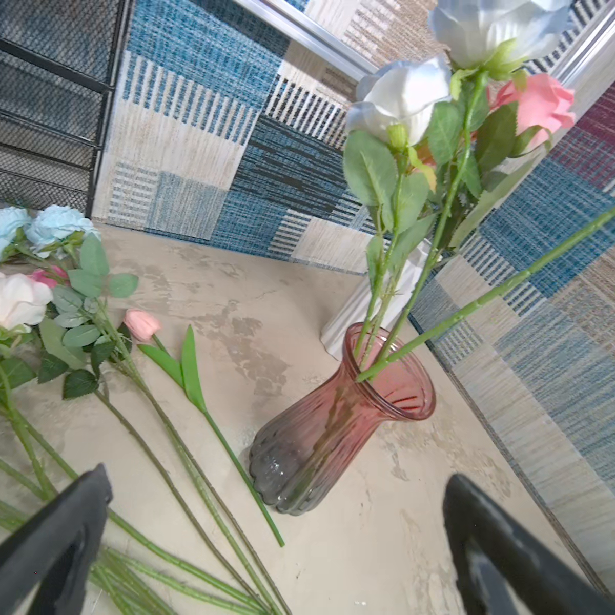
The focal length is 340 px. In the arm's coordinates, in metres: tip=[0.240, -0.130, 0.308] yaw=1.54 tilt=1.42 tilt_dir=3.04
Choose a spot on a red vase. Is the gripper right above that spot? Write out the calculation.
Red vase: at (307, 445)
Where the gripper would land: below the image
Gap right in the image ≈ 0.127 m
Gap up in the image ≈ 0.153 m
Image right, in the arm's axes = (cos(yaw), sin(yaw)) = (cos(1.54), sin(1.54)) = (0.031, 1.000)
Image up, in the arm's axes = (-sin(yaw), cos(yaw)) = (-1.000, 0.031)
Move = gap right · image right + gap up · image up = 0.127 · (0.031, 1.000) + 0.153 · (-1.000, 0.031) = (-0.149, 0.132) m
New position = tip + move = (0.240, -0.130) + (-0.149, 0.132) = (0.091, 0.002) m
Length of the move = √((-0.149)² + 0.132²) = 0.199 m
Lined up (within 0.02 m)? 0.199 ≥ 0.02, so no
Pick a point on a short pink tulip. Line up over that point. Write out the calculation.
Short pink tulip: at (143, 323)
Where the gripper would land: below the image
Gap right in the image ≈ -0.070 m
Gap up in the image ≈ 0.293 m
Image right, in the arm's axes = (cos(yaw), sin(yaw)) = (cos(1.54), sin(1.54)) = (0.031, 1.000)
Image up, in the arm's axes = (-sin(yaw), cos(yaw)) = (-1.000, 0.031)
Move = gap right · image right + gap up · image up = -0.070 · (0.031, 1.000) + 0.293 · (-1.000, 0.031) = (-0.295, -0.061) m
New position = tip + move = (0.240, -0.130) + (-0.295, -0.061) = (-0.055, -0.191) m
Length of the move = √((-0.295)² + (-0.061)²) = 0.301 m
Already lined up (within 0.02 m)? 0.301 ≥ 0.02, so no
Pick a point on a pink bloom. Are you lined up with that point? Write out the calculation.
Pink bloom: at (546, 101)
Where the gripper would land: below the image
Gap right in the image ≈ 0.175 m
Gap up in the image ≈ 0.274 m
Image right, in the arm's axes = (cos(yaw), sin(yaw)) = (cos(1.54), sin(1.54)) = (0.031, 1.000)
Image up, in the arm's axes = (-sin(yaw), cos(yaw)) = (-1.000, 0.031)
Move = gap right · image right + gap up · image up = 0.175 · (0.031, 1.000) + 0.274 · (-1.000, 0.031) = (-0.269, 0.183) m
New position = tip + move = (0.240, -0.130) + (-0.269, 0.183) = (-0.029, 0.053) m
Length of the move = √((-0.269)² + 0.183²) = 0.325 m
Lined up (within 0.02 m)? 0.325 ≥ 0.02, so no
